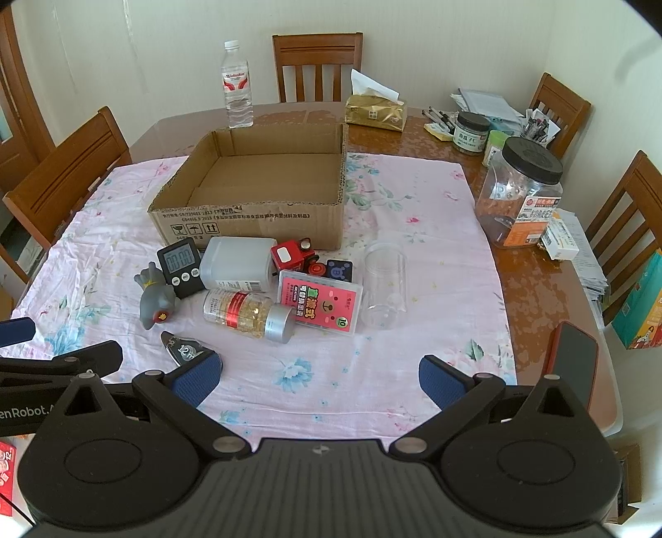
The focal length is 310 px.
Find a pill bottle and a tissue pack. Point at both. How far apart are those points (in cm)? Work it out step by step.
Pill bottle: at (248, 313), depth ≈ 29.3 cm
Tissue pack: at (375, 110), depth ≈ 57.8 cm
Offset in the image plane ≈ 44.1 cm
Depth offset = 57.8 - 29.3 = 28.5 cm
Straight-line distance = sqrt(offset in the image plane^2 + depth offset^2) = sqrt(44.1^2 + 28.5^2) = 52.5 cm
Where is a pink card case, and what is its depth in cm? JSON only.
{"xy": [319, 300], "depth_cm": 31.2}
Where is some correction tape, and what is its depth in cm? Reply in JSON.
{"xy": [182, 350], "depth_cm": 30.1}
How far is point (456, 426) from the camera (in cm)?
6.1
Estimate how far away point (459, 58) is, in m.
1.014
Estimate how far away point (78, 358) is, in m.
0.110
